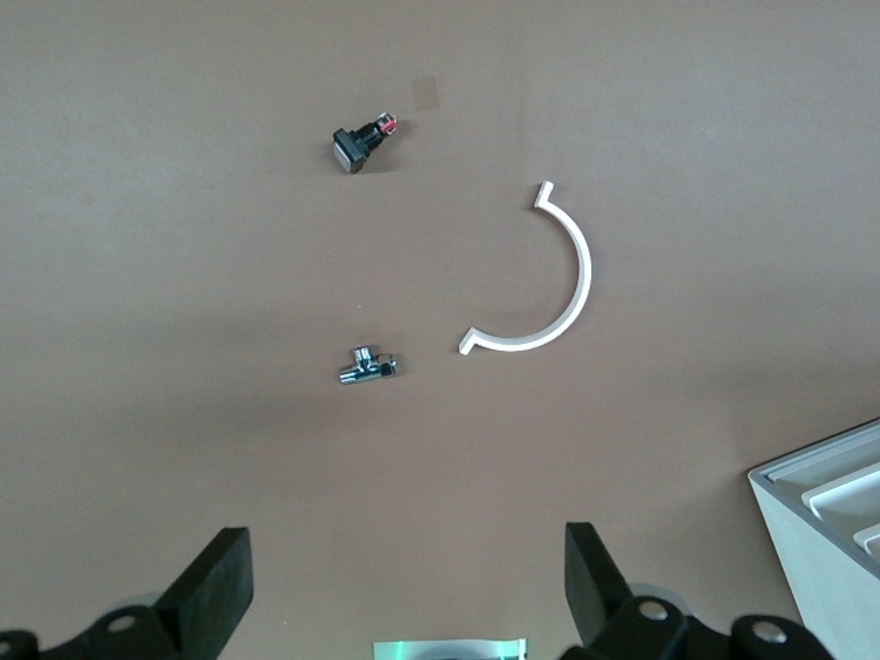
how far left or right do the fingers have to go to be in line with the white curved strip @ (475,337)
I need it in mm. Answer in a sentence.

To line the gripper up with the white curved strip @ (475,337), it needs to move 42 mm right.

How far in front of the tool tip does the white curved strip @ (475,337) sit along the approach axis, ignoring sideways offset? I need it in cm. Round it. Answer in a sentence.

To be level with the white curved strip @ (475,337), the gripper must still advance 40 cm.

